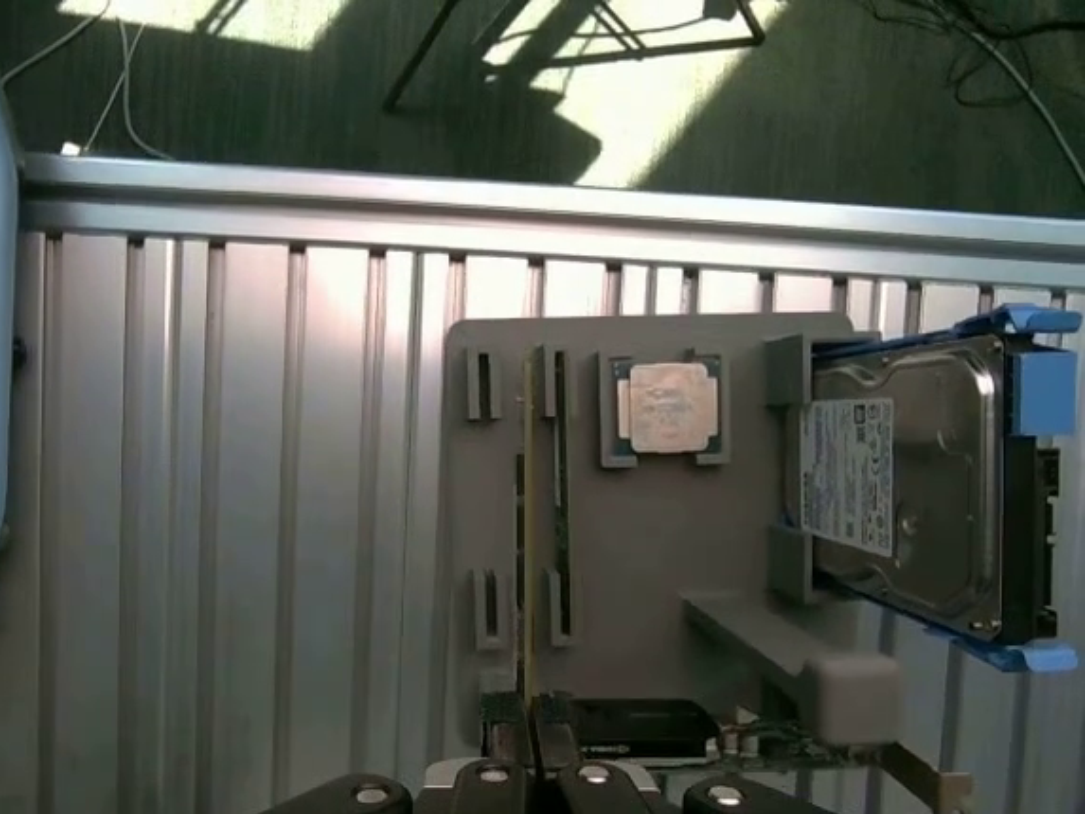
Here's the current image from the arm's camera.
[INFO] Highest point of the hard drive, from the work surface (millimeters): 160
